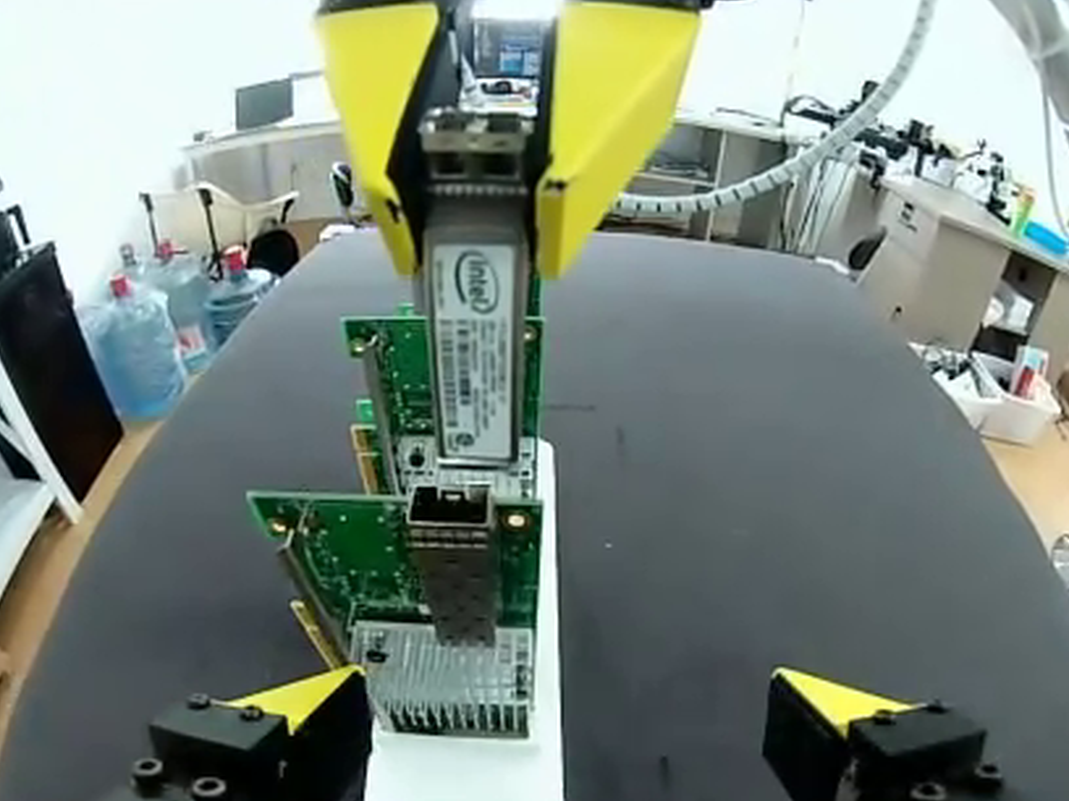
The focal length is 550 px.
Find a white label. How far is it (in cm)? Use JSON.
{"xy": [472, 278], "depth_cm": 8.2}
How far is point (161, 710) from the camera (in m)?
0.194
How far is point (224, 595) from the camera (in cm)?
24.8
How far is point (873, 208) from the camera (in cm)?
176.3
